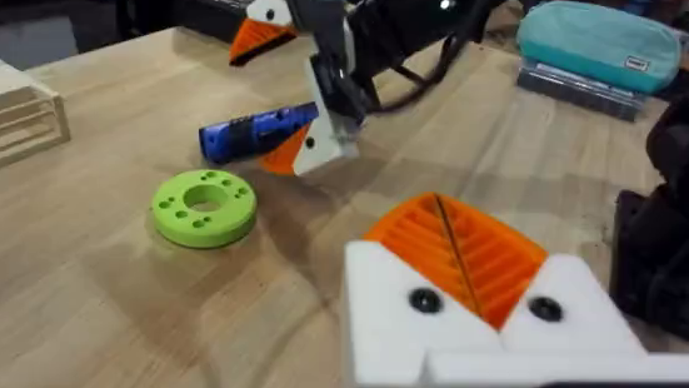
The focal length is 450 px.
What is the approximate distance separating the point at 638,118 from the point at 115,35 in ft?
9.377

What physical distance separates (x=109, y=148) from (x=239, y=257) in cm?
20.4

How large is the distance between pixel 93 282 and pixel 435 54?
2.258 ft

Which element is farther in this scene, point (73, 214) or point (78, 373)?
point (73, 214)

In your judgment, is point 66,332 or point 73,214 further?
point 73,214

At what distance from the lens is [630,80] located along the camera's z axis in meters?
0.727

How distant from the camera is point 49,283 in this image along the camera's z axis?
324 mm

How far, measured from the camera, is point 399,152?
21.66 inches

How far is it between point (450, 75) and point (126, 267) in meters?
0.597

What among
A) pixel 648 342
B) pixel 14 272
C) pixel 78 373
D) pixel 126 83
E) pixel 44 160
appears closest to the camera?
pixel 78 373

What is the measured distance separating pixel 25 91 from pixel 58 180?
0.102m

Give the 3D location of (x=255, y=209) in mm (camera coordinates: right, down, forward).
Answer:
(-80, 14, 406)

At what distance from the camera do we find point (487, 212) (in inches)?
19.00

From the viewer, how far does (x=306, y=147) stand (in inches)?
15.87

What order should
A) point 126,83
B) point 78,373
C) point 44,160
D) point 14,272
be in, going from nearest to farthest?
point 78,373 → point 14,272 → point 44,160 → point 126,83

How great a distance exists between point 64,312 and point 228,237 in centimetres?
12.7

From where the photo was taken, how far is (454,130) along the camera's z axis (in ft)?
2.013

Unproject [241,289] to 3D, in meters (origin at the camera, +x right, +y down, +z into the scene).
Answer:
(-0.079, 0.074, 0.349)

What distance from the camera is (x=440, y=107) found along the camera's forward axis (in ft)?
2.186

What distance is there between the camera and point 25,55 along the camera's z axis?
1312mm

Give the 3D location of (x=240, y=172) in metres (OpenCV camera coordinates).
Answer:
(-0.108, -0.023, 0.467)

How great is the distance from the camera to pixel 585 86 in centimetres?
73.6

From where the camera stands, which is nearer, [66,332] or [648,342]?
[66,332]
